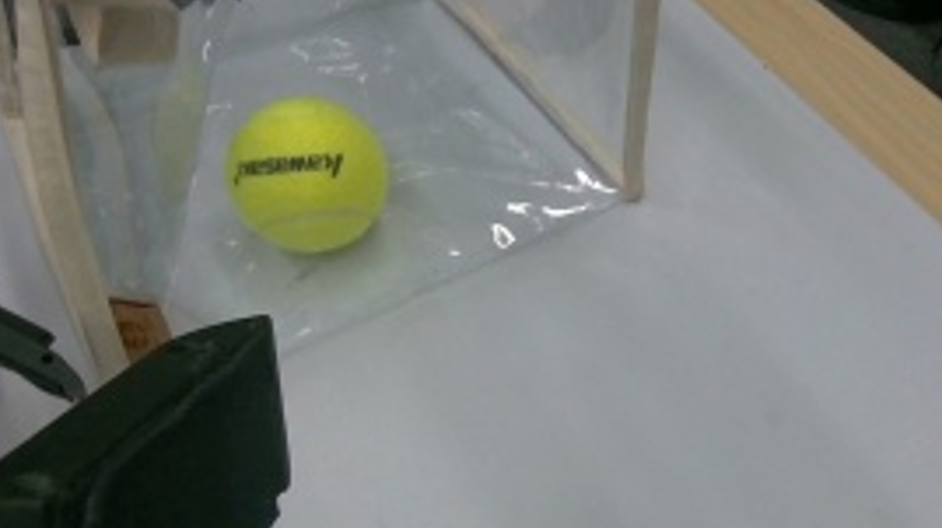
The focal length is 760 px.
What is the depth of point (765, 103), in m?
0.426
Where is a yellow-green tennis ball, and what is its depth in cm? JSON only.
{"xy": [306, 159], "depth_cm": 30.3}
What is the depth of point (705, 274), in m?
0.357
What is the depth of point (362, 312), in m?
0.334
